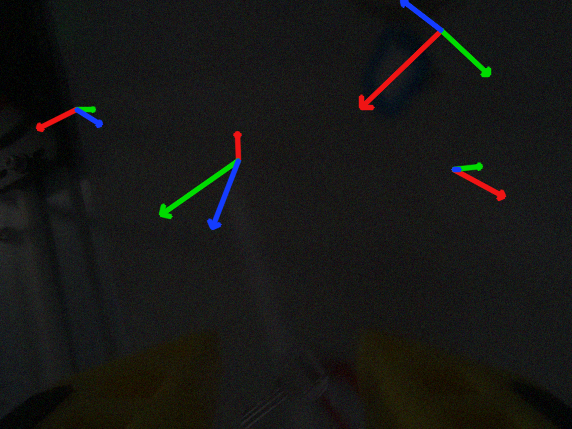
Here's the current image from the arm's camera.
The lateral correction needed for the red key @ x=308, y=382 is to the right.
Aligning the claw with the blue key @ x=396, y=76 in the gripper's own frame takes 0.047 meters right and 0.060 meters up.
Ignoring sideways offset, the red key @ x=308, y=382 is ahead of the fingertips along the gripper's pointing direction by 0.047 meters.
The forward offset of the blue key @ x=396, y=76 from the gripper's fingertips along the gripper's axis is 0.093 meters.
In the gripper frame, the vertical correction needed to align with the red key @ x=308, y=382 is 0.073 meters down.
